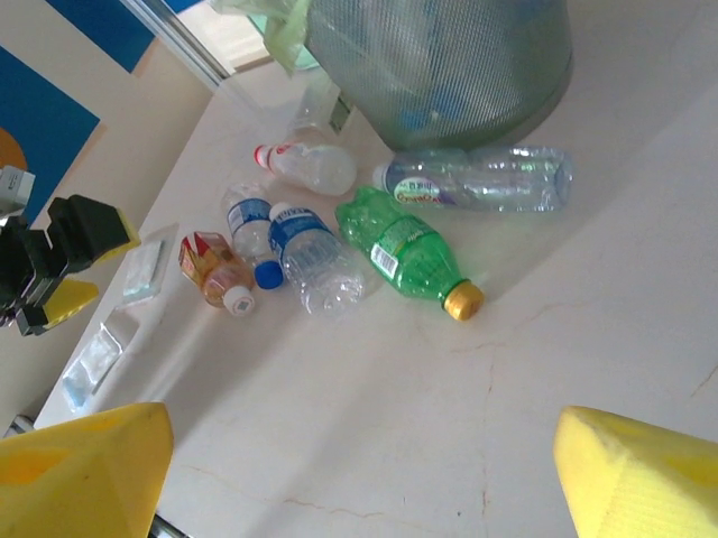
Prompt: Quick one: depth of the upended green bottle at (407, 251)? Give it in millimeters. Tell me briefly.
Response: The depth is 358 mm.

Prompt: will need to grip the upended green bottle at (407, 251), how wide is it
Give it in millimeters. Tell me briefly.
Response: Best guess: 57 mm.

